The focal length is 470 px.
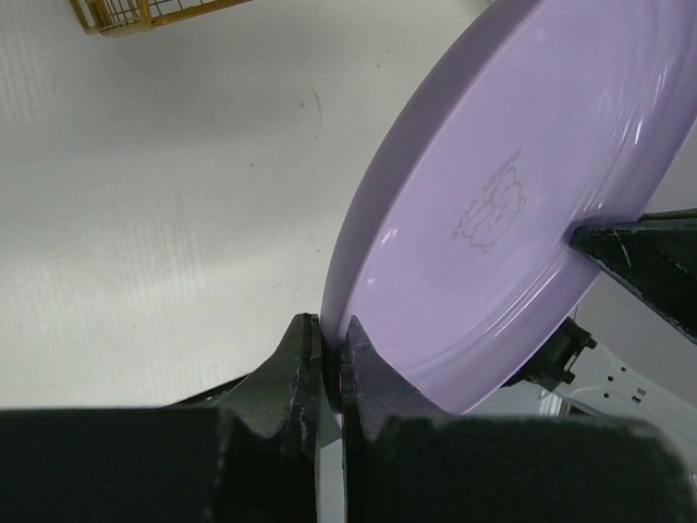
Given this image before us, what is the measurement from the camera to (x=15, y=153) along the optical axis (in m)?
0.272

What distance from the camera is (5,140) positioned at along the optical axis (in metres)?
0.267

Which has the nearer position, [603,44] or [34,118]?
[603,44]

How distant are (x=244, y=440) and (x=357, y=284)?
2.83 inches

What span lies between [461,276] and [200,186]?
0.760 feet

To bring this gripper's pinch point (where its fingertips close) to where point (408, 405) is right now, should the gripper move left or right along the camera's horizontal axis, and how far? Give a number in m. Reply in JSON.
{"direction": "right", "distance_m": 0.017}

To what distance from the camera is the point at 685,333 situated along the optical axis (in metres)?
0.232

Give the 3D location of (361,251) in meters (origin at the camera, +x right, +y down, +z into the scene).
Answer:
(0.002, -0.002, 0.105)

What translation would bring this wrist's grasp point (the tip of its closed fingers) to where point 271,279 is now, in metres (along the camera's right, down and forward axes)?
(-0.063, -0.004, 0.268)

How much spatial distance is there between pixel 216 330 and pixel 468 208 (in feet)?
0.951

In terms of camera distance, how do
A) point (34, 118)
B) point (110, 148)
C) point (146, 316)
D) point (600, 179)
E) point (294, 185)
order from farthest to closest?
1. point (294, 185)
2. point (146, 316)
3. point (110, 148)
4. point (34, 118)
5. point (600, 179)

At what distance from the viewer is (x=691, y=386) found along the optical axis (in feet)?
2.423

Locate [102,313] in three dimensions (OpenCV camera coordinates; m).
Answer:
(-0.178, 0.037, 0.332)

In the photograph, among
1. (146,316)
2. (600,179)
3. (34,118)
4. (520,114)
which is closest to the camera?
(520,114)

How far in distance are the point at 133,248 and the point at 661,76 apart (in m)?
0.320

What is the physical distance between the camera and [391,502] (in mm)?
30

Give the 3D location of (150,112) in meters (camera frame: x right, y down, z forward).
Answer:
(-0.134, -0.100, 0.313)

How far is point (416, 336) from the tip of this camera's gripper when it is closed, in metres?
0.051

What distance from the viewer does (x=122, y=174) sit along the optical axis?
313 millimetres

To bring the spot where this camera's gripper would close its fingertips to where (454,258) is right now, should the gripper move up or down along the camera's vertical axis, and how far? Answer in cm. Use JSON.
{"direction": "up", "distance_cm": 2.1}

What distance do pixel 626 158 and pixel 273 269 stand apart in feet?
0.927

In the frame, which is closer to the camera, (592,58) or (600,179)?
(592,58)

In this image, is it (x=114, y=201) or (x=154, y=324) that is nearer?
(x=114, y=201)

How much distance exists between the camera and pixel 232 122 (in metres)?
0.351

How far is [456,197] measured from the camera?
156 mm

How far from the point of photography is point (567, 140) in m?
0.184

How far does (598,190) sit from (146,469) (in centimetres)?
24.1
